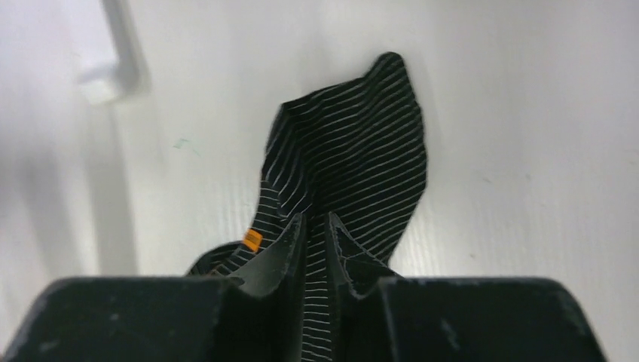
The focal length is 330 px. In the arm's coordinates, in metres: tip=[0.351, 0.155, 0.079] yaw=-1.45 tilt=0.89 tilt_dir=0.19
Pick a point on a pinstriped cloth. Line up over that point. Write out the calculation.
Pinstriped cloth: at (344, 166)
Going straight down, the gripper lands at: (323, 208)
Gap right in the picture ≈ 0.013 m
Gap up in the picture ≈ 0.027 m
Picture right, in the arm's axes = (cos(yaw), sin(yaw)) = (cos(-1.45), sin(-1.45)) = (0.121, -0.993)
Picture up, in the arm's axes = (-sin(yaw), cos(yaw)) = (0.993, 0.121)
Move = gap right * picture right + gap up * picture up = 0.013 * (0.121, -0.993) + 0.027 * (0.993, 0.121) = (0.028, -0.010) m
Target = tip + move = (0.351, 0.155) + (0.028, -0.010) = (0.379, 0.145) m
Distance to move = sqrt(0.028^2 + (-0.010)^2) = 0.030 m
Lined up before moving (within 0.02 m)? 0.030 >= 0.02, so no
